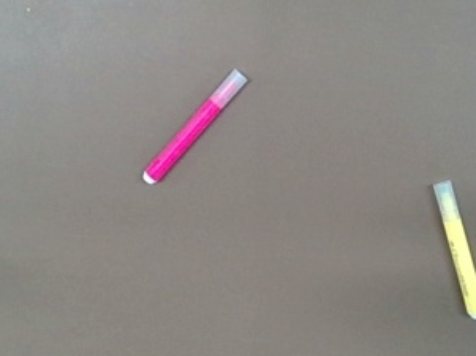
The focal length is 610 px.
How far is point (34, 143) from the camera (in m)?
0.592
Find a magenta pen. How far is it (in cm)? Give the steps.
Position in the image: (165, 160)
Edge pixels: (146, 182), (241, 74)
Size in the image = sqrt((241 - 146)^2 + (182 - 74)^2) = 144 px
True size: about 13.3 cm
Distance from the camera = focal length * true size / size in the image = 610 * 13.3 / 144 = 56.3 cm
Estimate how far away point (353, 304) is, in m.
0.582
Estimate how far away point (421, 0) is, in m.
0.536
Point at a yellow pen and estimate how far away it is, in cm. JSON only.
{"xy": [443, 189], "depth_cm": 55.4}
